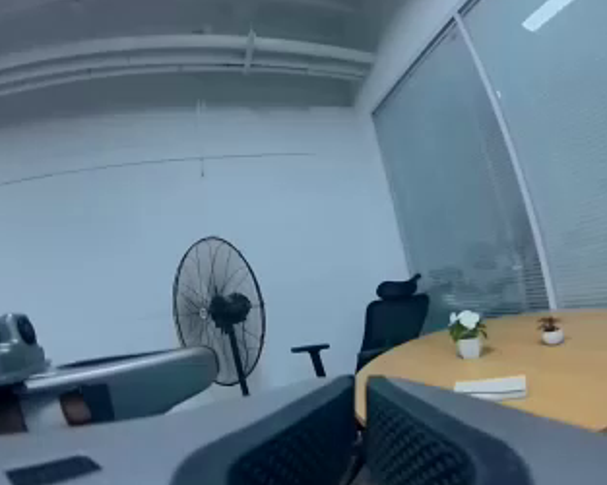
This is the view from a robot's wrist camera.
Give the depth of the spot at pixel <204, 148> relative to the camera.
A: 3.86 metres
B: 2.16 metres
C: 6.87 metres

B

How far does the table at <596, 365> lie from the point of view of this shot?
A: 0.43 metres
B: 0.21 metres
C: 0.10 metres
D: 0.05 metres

A

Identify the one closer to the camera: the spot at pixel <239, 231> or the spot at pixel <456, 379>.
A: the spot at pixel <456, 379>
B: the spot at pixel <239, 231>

A

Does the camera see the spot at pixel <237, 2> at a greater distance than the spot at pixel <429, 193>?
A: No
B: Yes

B

